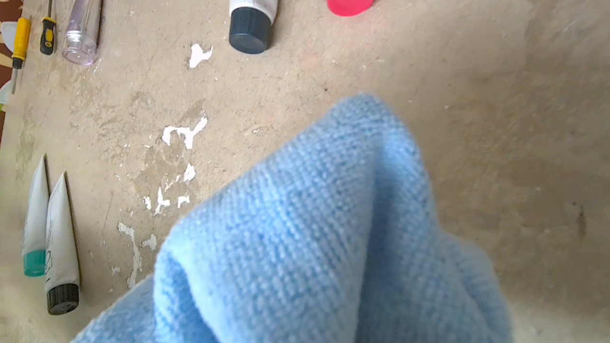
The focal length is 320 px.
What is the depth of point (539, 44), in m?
0.14
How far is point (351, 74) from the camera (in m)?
0.20
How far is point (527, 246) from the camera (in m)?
0.14
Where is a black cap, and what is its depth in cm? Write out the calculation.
Position in the image: (250, 24)
Opposite edges: (230, 28), (270, 32)
Size in pixels = sqrt((270 - 230)**2 + (32 - 28)**2) = 40 px
Actual size ~ 2.7 cm
Depth = focal length * actual size / size in pixels = 320 * 2.7 / 40 = 21.6 cm
